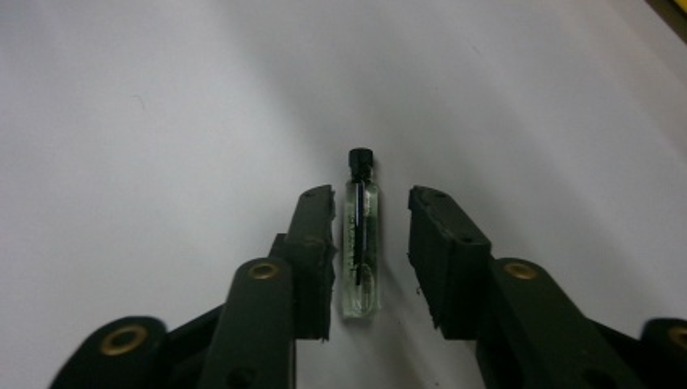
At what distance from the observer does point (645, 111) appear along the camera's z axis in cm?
13.1

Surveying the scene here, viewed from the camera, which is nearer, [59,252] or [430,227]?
[430,227]

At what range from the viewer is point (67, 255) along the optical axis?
4.34 inches

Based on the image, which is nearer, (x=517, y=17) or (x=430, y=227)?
(x=430, y=227)

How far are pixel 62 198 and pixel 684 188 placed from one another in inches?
8.38

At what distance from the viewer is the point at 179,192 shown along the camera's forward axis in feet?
0.38

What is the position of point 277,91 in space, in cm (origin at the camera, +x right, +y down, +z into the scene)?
(-2.3, -3.8, 12.8)

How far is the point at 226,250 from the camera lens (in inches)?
4.42

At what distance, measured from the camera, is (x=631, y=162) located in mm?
125

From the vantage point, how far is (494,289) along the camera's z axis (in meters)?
0.07

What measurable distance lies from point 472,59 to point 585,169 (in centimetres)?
5.7

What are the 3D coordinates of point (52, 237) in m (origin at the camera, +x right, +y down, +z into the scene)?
(-0.093, 0.013, 0.111)

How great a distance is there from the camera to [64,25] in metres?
0.13

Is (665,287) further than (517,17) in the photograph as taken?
No

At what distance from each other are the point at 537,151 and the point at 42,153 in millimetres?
172

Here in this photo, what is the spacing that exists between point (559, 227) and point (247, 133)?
0.11 m

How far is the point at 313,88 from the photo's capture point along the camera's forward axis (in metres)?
0.13

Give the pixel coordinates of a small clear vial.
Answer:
(362,243)
